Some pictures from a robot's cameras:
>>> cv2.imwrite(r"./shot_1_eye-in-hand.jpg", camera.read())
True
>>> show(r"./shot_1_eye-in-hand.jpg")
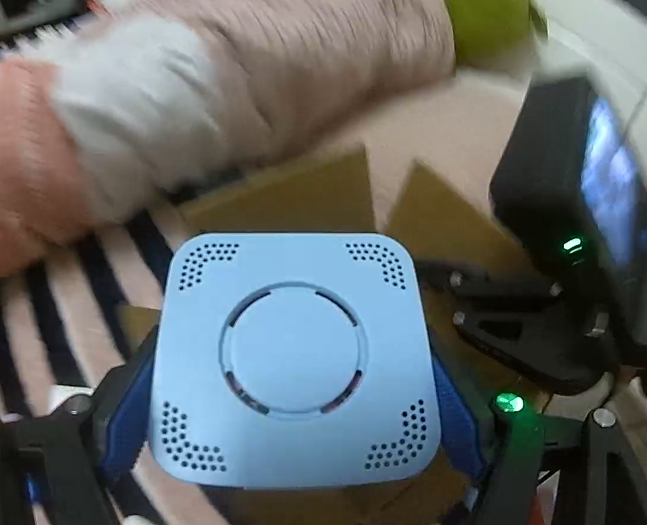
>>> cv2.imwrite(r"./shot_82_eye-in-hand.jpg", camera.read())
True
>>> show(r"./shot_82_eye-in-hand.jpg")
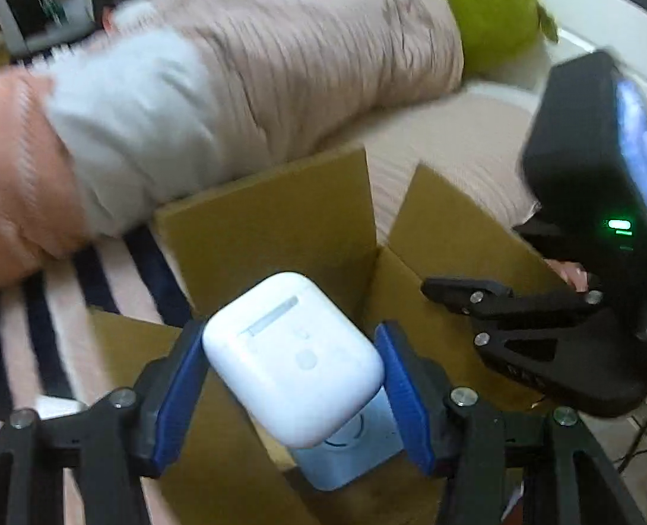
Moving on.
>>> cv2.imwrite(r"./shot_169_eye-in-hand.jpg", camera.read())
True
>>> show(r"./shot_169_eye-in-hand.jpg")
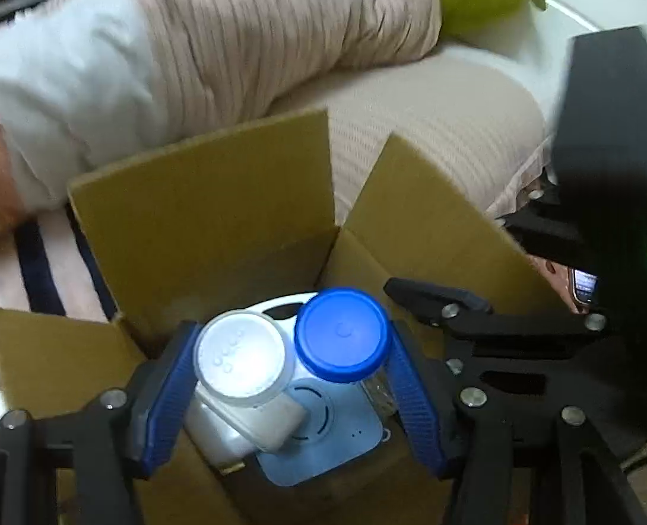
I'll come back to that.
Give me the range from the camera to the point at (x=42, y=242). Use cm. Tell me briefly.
Somewhere near 28.5 cm.
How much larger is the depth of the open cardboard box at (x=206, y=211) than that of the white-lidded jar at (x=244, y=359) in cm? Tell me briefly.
The open cardboard box at (x=206, y=211) is 6.4 cm farther back.
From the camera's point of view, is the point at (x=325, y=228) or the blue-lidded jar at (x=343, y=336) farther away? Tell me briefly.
The point at (x=325, y=228) is deeper.
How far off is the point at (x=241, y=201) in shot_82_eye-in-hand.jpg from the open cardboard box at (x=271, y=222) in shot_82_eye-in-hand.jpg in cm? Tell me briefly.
2.3 cm or so.
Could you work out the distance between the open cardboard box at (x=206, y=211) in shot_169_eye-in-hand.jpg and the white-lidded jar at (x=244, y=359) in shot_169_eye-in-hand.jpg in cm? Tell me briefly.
Approximately 8.9 cm.
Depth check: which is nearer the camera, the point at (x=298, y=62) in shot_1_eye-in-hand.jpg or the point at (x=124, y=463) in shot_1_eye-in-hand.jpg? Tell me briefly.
The point at (x=124, y=463) in shot_1_eye-in-hand.jpg, I think.
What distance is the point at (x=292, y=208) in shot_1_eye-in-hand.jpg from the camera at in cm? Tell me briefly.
I'd say 22.0 cm.
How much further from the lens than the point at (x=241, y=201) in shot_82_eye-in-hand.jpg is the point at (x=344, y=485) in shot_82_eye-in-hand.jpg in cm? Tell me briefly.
Roughly 4.2 cm.
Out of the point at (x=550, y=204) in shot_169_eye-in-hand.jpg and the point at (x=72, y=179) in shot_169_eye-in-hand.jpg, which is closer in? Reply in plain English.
The point at (x=550, y=204) in shot_169_eye-in-hand.jpg, by the look of it.
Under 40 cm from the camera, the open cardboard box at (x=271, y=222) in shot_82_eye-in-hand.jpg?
yes
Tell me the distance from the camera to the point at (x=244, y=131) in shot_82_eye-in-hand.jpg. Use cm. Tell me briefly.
Roughly 33.0 cm.
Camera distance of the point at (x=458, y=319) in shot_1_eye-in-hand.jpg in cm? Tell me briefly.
18.5 cm or so.
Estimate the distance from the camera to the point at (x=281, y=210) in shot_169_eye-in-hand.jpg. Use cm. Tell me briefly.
I'd say 19.1 cm.
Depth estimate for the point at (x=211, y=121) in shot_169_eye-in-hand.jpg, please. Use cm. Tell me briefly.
Approximately 31.5 cm.
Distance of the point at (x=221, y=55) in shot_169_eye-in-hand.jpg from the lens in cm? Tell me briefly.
26.8 cm or so.
